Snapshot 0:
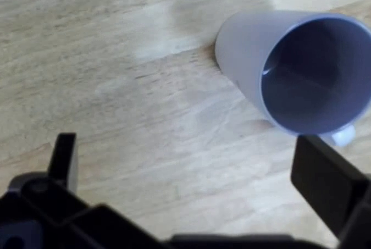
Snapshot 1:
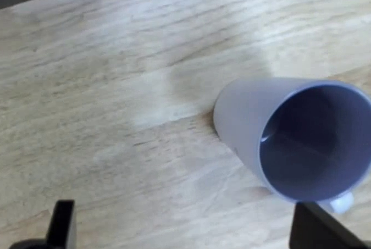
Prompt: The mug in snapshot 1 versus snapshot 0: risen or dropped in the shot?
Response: Dropped

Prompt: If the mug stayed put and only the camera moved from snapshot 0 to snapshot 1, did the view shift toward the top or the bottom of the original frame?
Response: The top

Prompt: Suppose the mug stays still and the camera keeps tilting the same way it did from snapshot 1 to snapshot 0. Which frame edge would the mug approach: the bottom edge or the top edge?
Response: The top edge

